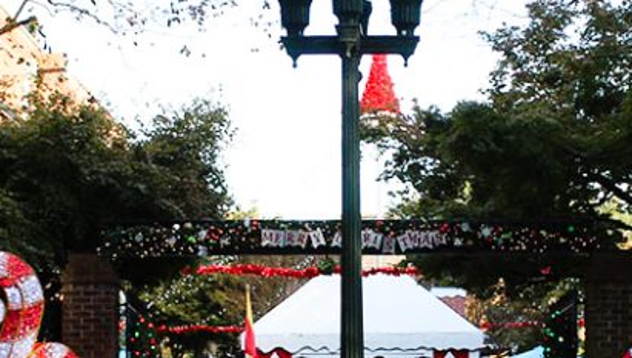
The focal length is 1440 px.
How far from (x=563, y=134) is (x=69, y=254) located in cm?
693

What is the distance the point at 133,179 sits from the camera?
2179 centimetres

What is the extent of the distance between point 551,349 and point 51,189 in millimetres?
7773

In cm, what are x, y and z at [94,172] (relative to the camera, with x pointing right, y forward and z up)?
(-332, 2159, 9)

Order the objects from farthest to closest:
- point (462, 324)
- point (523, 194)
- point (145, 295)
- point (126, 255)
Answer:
point (145, 295) → point (462, 324) → point (523, 194) → point (126, 255)

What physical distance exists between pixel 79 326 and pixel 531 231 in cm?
562

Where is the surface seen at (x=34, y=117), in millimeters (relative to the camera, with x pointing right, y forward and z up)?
(-4359, 22339, 950)

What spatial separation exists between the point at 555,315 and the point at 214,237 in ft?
16.0

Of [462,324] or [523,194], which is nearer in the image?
[523,194]

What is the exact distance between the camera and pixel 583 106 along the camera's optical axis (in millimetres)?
21497

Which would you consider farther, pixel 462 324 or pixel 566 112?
pixel 462 324

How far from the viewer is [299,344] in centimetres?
2436

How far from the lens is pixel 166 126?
2354 cm

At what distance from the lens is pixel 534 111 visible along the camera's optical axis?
20112mm

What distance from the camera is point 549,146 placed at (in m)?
20.0

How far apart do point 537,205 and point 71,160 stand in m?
6.93

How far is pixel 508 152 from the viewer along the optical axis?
65.5 ft

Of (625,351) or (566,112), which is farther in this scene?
(566,112)

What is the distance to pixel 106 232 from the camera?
17.5m

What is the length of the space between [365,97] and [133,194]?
30.3 feet

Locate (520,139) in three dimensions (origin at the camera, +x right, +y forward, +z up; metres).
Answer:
(2.79, 19.79, 0.54)

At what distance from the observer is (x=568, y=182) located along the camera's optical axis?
20.5 m

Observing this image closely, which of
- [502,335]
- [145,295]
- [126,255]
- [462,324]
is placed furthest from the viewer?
[502,335]
